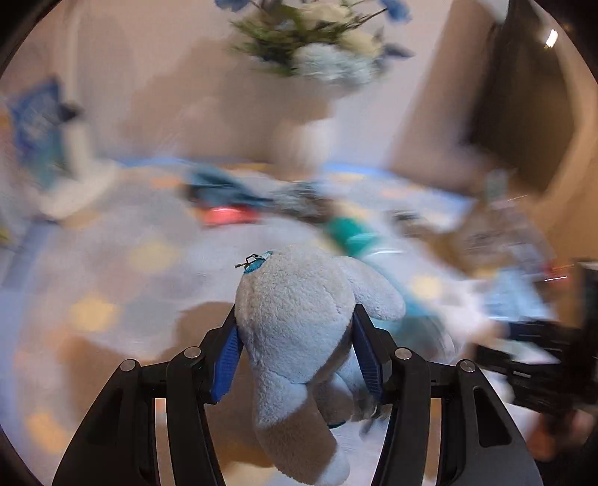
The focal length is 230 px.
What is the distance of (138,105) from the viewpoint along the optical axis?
250 mm

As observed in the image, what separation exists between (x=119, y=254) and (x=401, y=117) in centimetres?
52.7

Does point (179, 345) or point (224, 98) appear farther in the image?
point (224, 98)

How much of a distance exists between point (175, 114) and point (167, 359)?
0.352 meters

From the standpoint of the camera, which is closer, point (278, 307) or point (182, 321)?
point (278, 307)

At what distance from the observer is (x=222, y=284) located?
0.207 metres

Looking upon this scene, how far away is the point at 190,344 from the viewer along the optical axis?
16.3cm

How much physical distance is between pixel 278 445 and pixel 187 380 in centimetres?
5.8

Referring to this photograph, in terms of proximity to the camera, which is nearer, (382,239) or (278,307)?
(278,307)

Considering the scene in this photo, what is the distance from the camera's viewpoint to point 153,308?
17.2 cm

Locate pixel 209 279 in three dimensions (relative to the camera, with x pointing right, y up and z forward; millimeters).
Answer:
(-83, -28, 207)

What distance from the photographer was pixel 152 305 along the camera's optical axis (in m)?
0.173

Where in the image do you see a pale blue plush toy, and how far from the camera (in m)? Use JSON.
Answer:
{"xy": [299, 318], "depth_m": 0.106}

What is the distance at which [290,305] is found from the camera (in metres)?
0.108

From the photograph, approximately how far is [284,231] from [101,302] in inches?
8.62

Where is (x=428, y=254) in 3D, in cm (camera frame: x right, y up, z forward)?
(20.4, -0.7, 31.3)

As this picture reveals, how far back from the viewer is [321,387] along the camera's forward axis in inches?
4.33

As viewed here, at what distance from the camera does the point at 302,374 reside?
10.4cm
